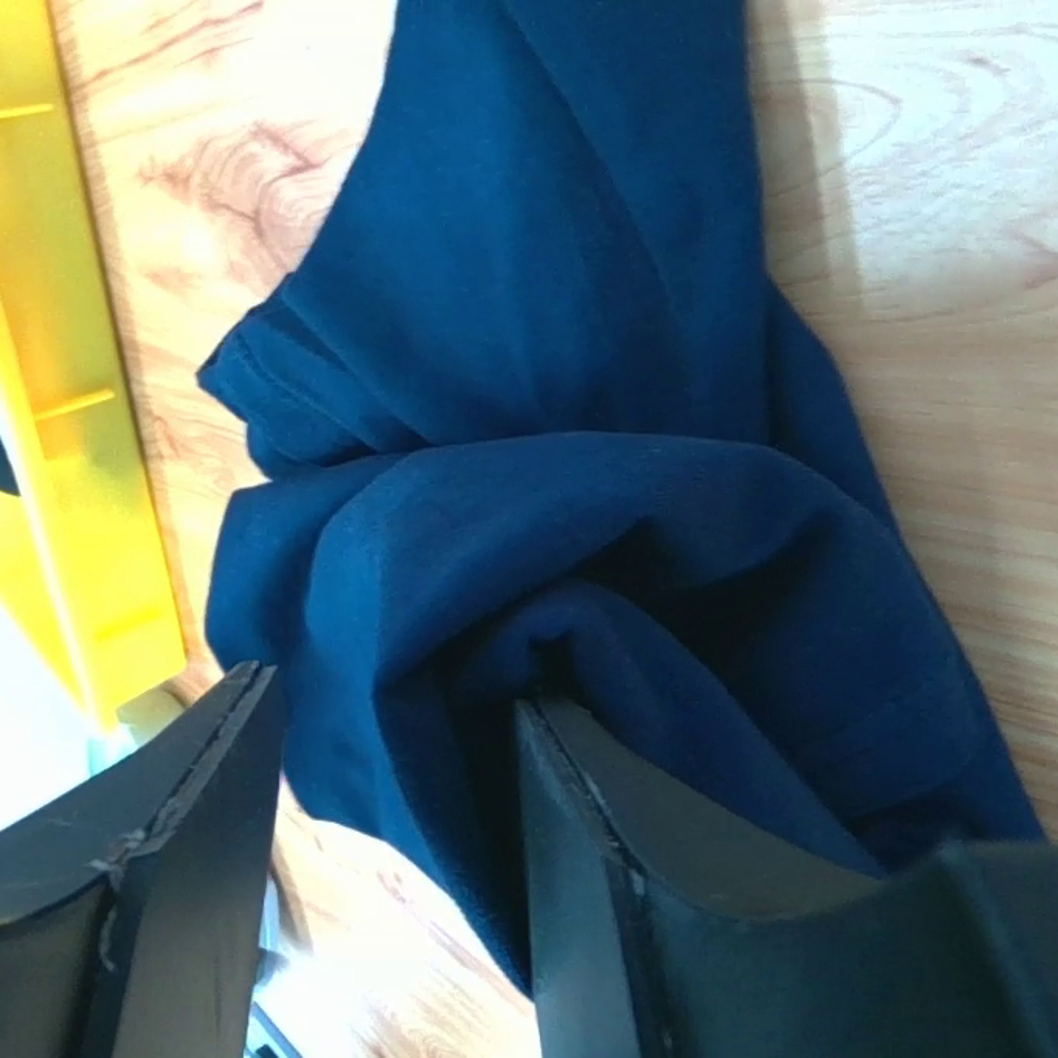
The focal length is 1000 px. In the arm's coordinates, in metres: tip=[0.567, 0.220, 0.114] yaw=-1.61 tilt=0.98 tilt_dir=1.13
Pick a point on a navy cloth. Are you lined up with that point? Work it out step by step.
Navy cloth: at (576, 467)
Spot straight below the gripper: (771, 493)
Gap right in the picture ≈ 0.011 m, ignoring height (the point only appears left of the landing spot because of the viewpoint)
Gap up in the picture ≈ 0.030 m
Picture right, in the arm's axes = (cos(yaw), sin(yaw)) = (cos(-1.61), sin(-1.61)) = (-0.039, -0.999)
Picture up, in the arm's axes = (-sin(yaw), cos(yaw)) = (0.999, -0.039)
Move = gap right * picture right + gap up * picture up = 0.011 * (-0.039, -0.999) + 0.030 * (0.999, -0.039) = (0.030, -0.012) m
Goal = tip + move = (0.567, 0.220) + (0.030, -0.012) = (0.597, 0.208) m
Length of the move = sqrt(0.030^2 + (-0.012)^2) = 0.032 m
Lined up (within 0.02 m)? 0.032 >= 0.02, so no
